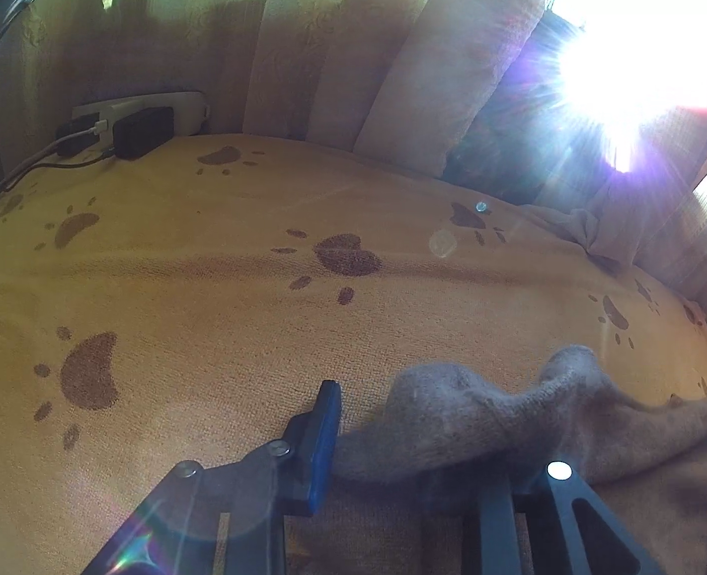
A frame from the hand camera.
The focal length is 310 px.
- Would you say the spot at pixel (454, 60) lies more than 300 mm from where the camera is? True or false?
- False.
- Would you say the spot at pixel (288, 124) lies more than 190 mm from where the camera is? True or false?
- True.
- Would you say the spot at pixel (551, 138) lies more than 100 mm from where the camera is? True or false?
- True.
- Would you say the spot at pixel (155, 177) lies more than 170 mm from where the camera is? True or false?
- True.
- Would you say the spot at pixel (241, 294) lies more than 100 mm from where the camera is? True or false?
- True.
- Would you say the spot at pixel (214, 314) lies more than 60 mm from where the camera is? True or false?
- True.
